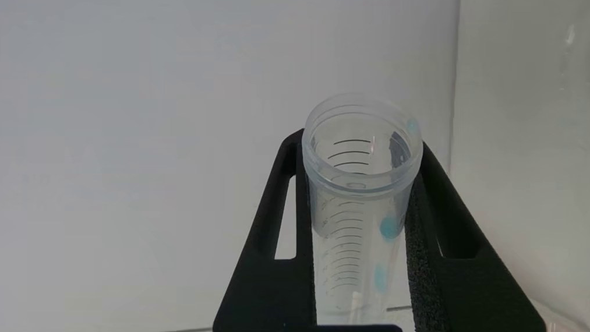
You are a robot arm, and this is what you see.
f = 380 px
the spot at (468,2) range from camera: 38.6 cm
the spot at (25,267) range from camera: 31.9 cm
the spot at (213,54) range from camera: 34.1 cm
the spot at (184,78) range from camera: 33.7 cm
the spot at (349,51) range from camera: 37.2 cm
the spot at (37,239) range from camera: 31.9 cm
